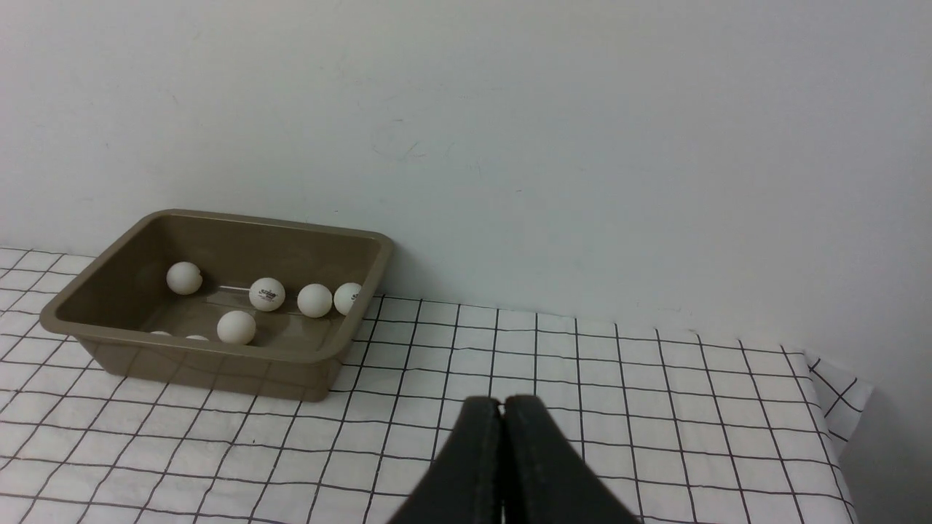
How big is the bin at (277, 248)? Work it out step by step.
Physical size ~ 31.0 cm
Opposite edges: (71, 281), (362, 319)
Size in the image = sqrt((362 - 71)**2 + (319 - 281)**2) = 293 px
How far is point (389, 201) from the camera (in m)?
0.751
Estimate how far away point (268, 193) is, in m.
0.770
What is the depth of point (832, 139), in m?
0.626
